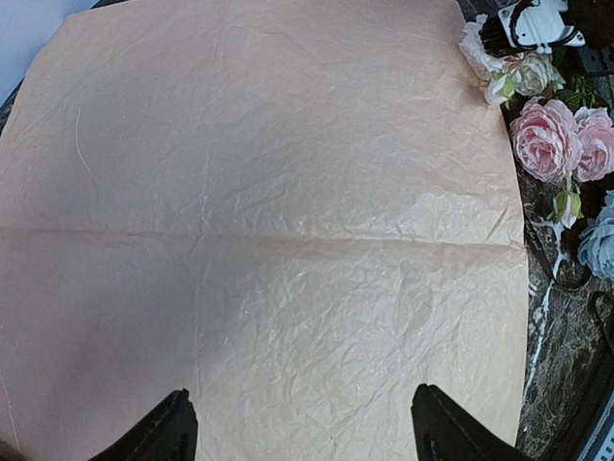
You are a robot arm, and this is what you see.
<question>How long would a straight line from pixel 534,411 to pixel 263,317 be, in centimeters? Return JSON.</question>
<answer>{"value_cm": 25.2}</answer>
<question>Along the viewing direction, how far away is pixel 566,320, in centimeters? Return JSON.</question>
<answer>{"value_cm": 23.3}</answer>
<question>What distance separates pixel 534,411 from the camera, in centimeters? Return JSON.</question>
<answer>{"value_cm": 21.6}</answer>
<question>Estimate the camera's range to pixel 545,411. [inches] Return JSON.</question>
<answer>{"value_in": 8.5}</answer>
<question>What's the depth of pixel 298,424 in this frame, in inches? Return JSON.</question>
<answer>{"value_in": 8.4}</answer>
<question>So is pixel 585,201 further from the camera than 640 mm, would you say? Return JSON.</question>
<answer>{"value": false}</answer>
